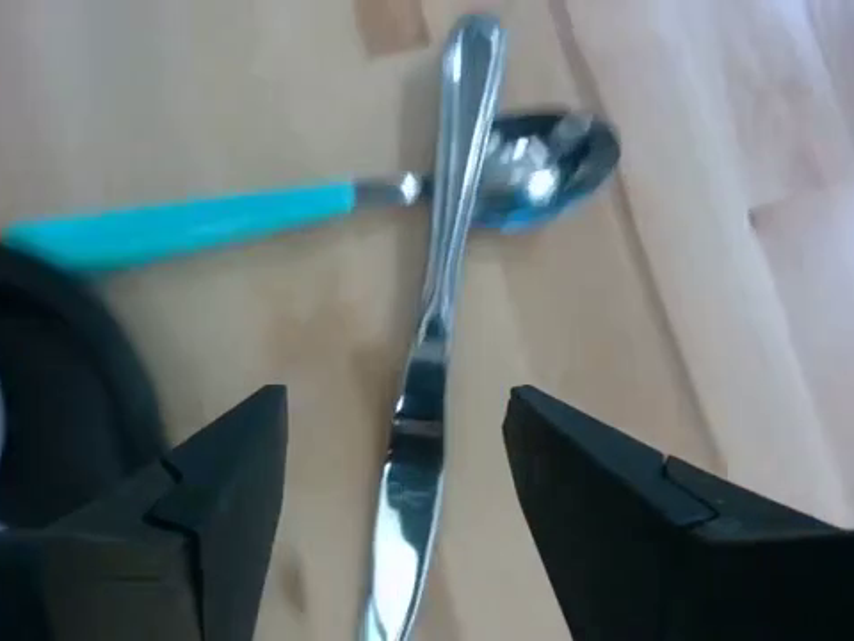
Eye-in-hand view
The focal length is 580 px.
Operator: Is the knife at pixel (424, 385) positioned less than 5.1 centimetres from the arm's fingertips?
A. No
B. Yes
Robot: A
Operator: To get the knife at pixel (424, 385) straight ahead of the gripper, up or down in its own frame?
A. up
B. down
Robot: B
